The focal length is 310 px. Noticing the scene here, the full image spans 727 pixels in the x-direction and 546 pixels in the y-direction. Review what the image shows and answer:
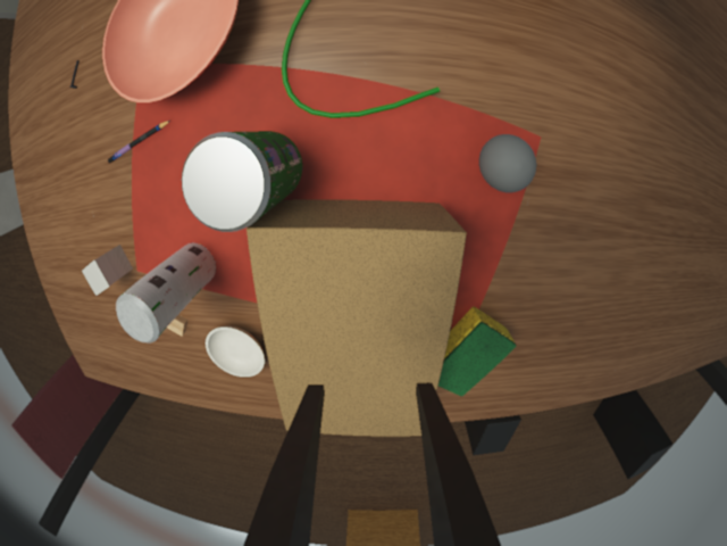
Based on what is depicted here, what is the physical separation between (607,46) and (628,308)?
0.383m

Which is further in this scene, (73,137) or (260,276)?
(73,137)

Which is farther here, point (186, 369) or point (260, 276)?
point (186, 369)

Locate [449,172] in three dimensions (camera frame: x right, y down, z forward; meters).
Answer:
(0.087, -0.102, 0.290)

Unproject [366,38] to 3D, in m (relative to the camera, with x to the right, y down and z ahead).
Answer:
(0.003, -0.226, 0.235)

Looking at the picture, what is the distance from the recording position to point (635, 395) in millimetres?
1380

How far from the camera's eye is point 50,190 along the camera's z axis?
0.969ft

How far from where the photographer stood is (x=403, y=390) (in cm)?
28.5

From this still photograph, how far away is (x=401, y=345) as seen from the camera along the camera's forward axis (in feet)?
0.852

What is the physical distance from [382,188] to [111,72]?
0.338 m

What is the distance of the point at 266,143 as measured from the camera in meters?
0.206

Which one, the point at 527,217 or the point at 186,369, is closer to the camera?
the point at 527,217

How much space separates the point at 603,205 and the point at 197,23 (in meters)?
0.517

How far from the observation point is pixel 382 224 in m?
0.226

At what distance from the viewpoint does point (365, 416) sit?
0.305m

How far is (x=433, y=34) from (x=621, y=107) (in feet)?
0.811

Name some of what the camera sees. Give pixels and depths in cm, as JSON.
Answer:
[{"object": "sponge", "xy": [474, 352], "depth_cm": 33.9}, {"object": "bowl", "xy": [235, 350], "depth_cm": 39.7}, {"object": "box", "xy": [356, 306], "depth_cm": 24.4}, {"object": "can", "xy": [239, 176], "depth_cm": 19.1}, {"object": "pen", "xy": [138, 141], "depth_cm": 26.8}, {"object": "ball", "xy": [507, 163], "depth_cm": 23.3}]

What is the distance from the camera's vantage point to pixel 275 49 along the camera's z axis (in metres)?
0.240
